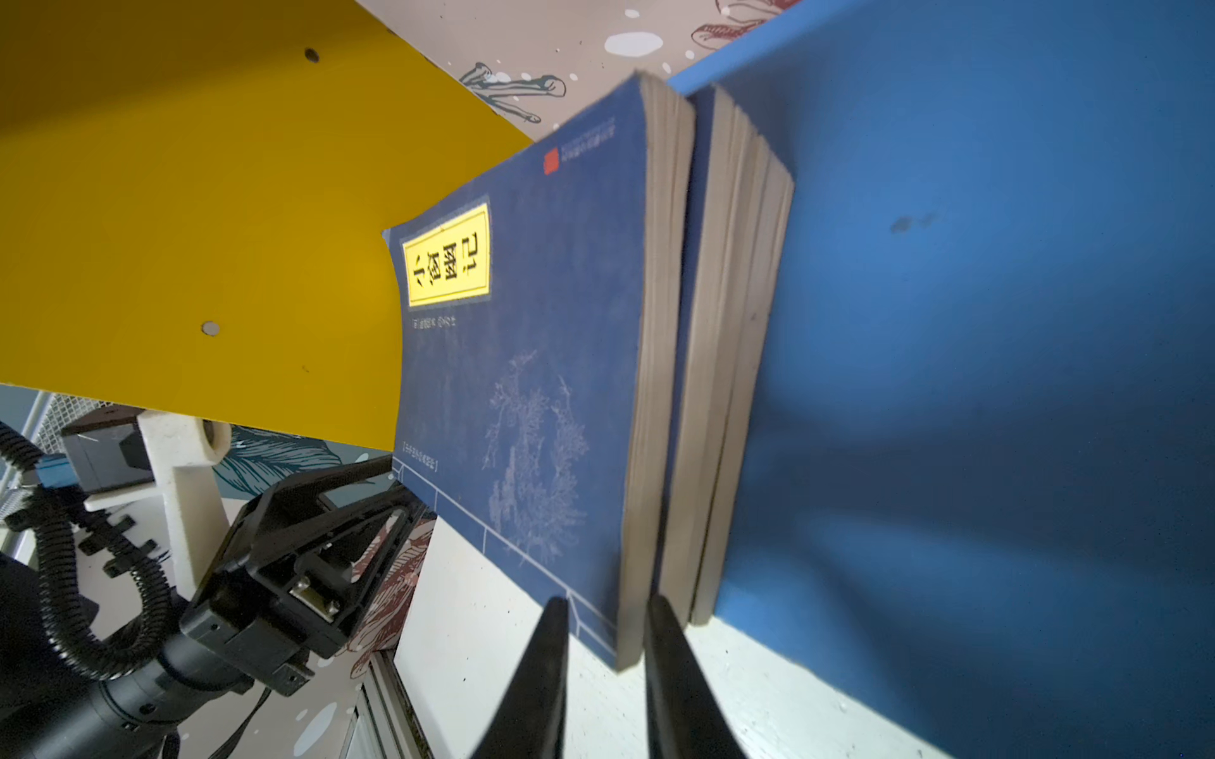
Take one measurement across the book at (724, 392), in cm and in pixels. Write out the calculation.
Physical size: about 12.6 cm
Endpoints: (709, 616), (744, 113)
Size in pixels = sqrt((744 - 709)^2 + (616 - 113)^2) = 504 px
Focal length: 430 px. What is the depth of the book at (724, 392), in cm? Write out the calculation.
Depth = focal length * physical size / size in pixels = 430 * 12.6 / 504 = 10.8 cm
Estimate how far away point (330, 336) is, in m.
0.214
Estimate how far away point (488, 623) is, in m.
0.435
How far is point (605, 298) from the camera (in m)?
0.103
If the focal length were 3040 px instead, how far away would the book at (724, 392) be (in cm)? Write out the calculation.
Depth = focal length * physical size / size in pixels = 3040 * 12.6 / 504 = 76.0 cm
